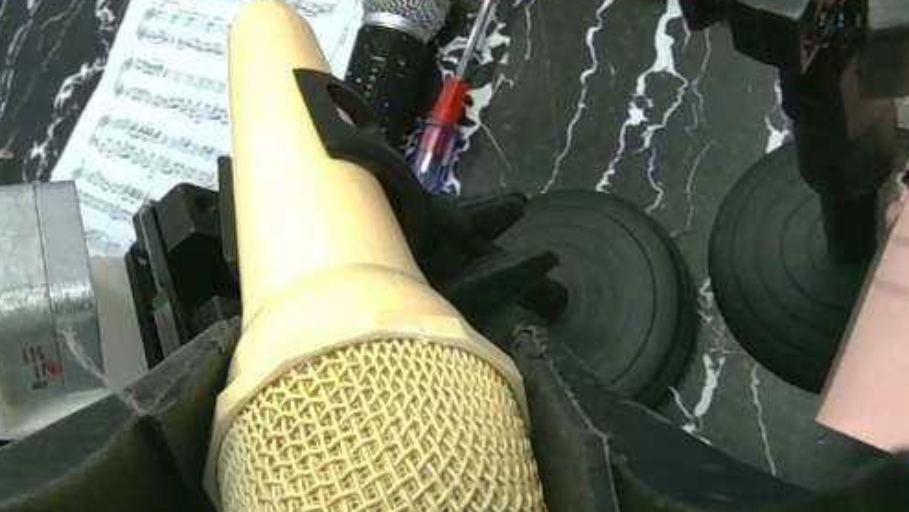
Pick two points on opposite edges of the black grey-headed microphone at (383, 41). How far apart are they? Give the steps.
True span ≈ 4.1 cm
Edges: (357, 34), (429, 56)
Apparent span = √((429 − 357)² + (56 − 34)²) = 75 px
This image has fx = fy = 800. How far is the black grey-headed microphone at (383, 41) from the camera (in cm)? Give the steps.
Distance from the camera = focal length × true span / apparent span = 800 × 4.1 / 75 = 43.7 cm
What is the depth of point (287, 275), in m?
0.140
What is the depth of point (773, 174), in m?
0.328
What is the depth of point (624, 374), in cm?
34.3
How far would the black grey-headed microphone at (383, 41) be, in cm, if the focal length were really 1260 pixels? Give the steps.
Distance from the camera = focal length × true span / apparent span = 1260 × 4.1 / 75 = 68.9 cm
